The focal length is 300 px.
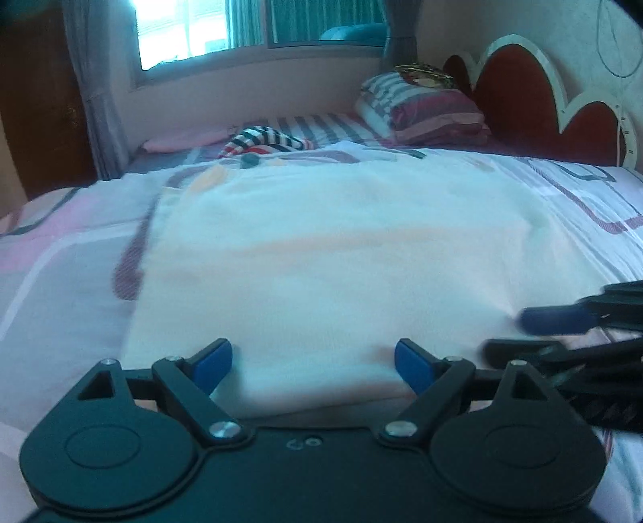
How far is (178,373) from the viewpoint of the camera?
88 mm

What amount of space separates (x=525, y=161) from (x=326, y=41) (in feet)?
5.300

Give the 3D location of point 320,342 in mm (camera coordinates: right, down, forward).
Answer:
(3, 37, 158)

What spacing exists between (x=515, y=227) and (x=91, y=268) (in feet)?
1.302

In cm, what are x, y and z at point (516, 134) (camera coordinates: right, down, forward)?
(97.7, -68.0, 109.1)

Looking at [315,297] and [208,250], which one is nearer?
[315,297]

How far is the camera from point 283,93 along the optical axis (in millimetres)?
1533

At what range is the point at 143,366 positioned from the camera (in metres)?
0.143

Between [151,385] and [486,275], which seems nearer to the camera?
[151,385]

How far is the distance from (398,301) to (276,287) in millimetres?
77

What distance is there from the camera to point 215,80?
1405 mm

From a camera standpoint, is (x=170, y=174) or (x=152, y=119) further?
(x=152, y=119)

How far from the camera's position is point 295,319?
0.559ft

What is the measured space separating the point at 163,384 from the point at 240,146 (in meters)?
0.835

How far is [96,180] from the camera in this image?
150.3 cm

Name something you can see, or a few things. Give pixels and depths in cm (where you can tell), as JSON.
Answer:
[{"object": "pale garment", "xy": [330, 257], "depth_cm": 21.1}, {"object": "window", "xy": [200, 36]}]

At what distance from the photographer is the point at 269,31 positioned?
1.319 m

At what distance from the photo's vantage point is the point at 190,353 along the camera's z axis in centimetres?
15.2
